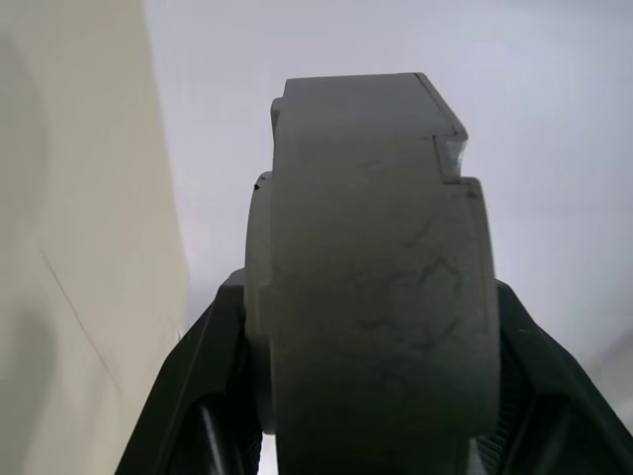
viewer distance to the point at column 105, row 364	32.8 cm
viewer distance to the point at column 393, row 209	6.3 cm
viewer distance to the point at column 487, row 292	6.1 cm
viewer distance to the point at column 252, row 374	6.8 cm
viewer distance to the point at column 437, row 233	6.2 cm
